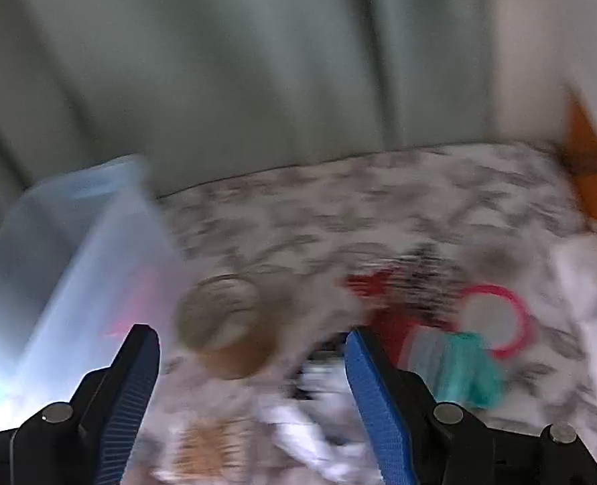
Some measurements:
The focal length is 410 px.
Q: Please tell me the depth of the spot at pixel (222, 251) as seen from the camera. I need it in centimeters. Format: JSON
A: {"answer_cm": 48.4}
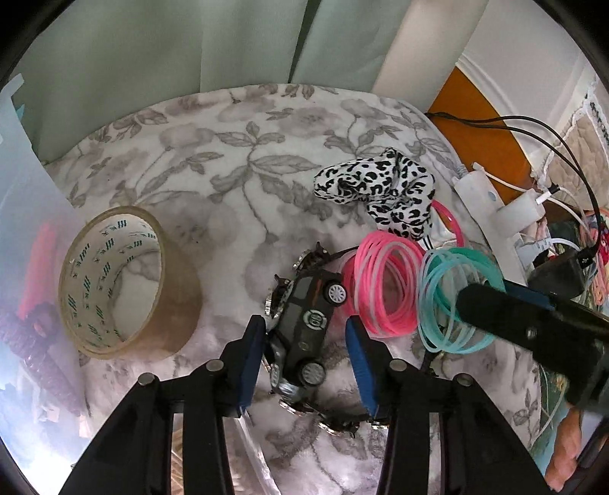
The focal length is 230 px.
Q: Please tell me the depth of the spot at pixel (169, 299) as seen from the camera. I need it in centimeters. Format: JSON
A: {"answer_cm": 9.7}
